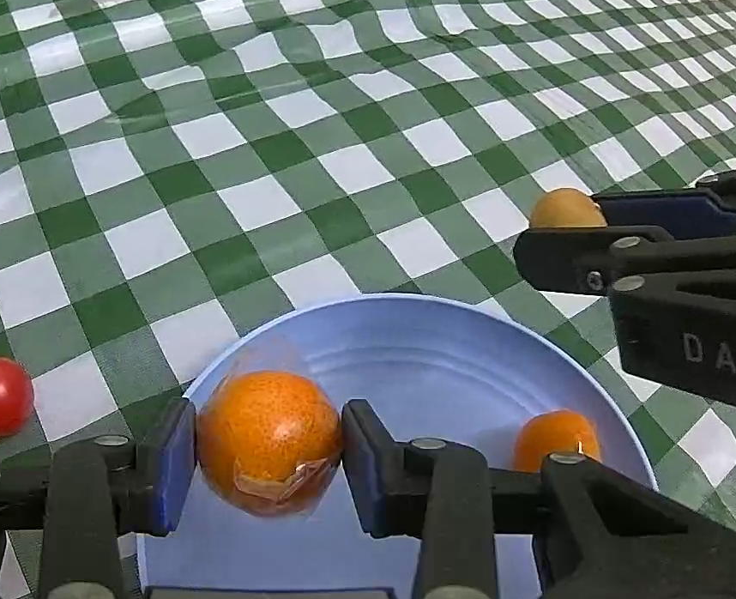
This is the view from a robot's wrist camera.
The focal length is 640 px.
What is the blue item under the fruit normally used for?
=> It is normally used for holding or serving food.
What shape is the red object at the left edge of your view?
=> Round, like a ball
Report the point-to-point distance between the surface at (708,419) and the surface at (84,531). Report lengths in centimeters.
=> 30.8 cm
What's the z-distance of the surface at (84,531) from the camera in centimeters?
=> 7.1 cm
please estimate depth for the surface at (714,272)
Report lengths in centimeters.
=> 11.3 cm
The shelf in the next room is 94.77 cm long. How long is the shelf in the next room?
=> The shelf in the next room is 94.77 cm long.
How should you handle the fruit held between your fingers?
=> Grip it gently to avoid squashing it
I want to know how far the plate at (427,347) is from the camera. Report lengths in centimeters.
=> 27.5 cm
